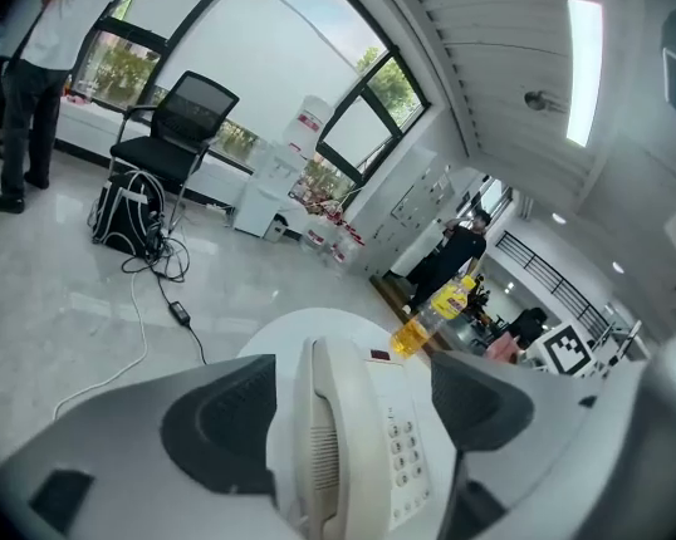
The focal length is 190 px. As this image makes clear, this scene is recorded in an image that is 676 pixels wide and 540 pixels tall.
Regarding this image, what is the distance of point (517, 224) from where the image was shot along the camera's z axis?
15.756 feet

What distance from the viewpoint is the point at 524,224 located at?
181.59 inches

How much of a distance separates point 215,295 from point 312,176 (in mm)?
1761

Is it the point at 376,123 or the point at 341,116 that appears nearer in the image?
the point at 341,116

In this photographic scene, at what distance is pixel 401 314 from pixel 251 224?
2019 mm

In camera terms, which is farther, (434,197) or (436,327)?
(434,197)

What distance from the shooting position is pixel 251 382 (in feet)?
0.210

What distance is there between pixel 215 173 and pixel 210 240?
630 millimetres

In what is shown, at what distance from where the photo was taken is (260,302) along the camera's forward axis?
1.154 metres

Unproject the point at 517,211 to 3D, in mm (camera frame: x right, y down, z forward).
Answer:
(6308, -2028, 4805)

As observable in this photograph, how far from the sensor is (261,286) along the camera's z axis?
1.268 meters

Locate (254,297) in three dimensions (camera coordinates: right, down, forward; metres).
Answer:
(-0.533, 0.174, 1.153)

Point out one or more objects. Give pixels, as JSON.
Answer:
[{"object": "handset", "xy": [326, 451]}, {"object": "standing person", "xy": [42, 63]}, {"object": "office chair", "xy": [182, 126]}]

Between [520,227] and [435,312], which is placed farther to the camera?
[520,227]

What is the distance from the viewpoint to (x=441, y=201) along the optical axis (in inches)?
89.57

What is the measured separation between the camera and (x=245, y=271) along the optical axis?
4.159 ft

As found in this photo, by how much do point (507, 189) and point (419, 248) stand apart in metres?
4.743

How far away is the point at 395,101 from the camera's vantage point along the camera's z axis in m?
1.777
